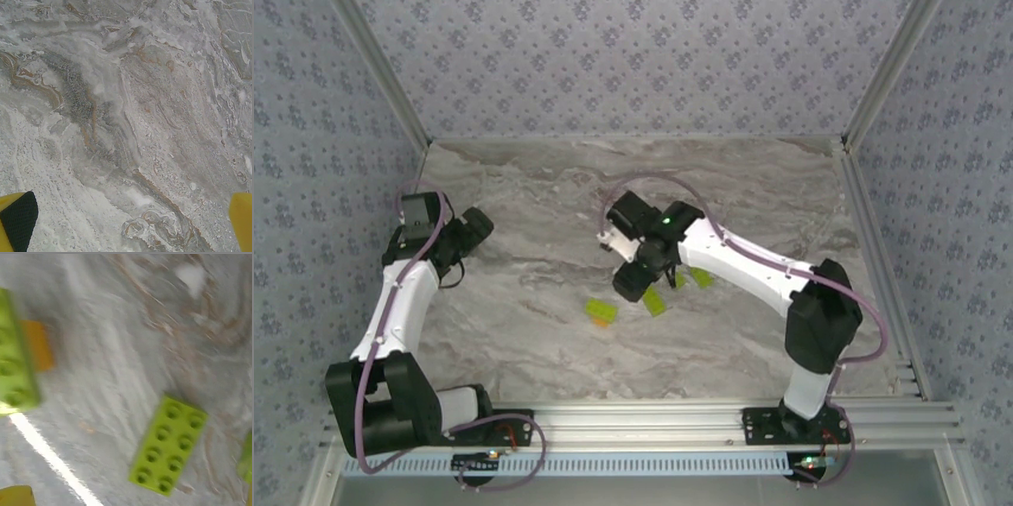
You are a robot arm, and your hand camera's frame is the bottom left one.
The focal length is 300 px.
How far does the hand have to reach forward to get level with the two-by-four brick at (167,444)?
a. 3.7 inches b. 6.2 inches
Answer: a. 3.7 inches
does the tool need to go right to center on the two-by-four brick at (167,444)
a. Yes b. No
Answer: a. Yes
